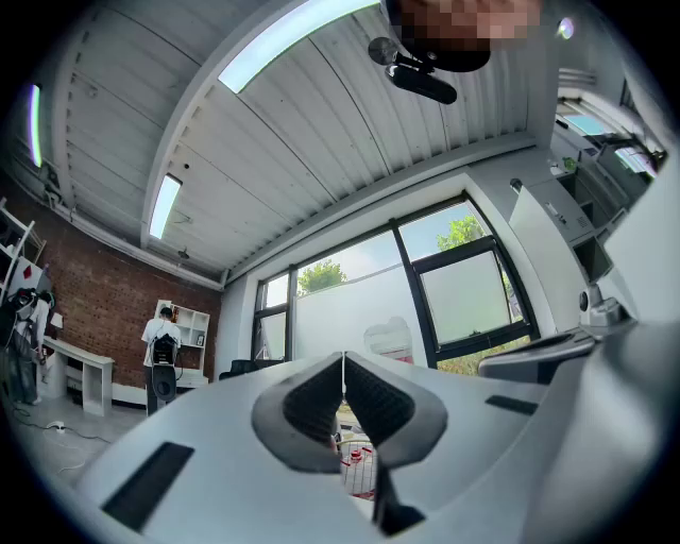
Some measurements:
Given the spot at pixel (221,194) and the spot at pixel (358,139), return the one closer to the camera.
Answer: the spot at pixel (358,139)
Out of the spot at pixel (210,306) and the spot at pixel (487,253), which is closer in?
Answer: the spot at pixel (487,253)
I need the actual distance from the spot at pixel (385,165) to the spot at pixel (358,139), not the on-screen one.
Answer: about 0.41 m
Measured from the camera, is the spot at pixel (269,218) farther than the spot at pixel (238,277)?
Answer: nope
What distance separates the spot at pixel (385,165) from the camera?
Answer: about 1.50 m
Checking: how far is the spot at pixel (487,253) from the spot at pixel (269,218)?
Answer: about 2.55 m
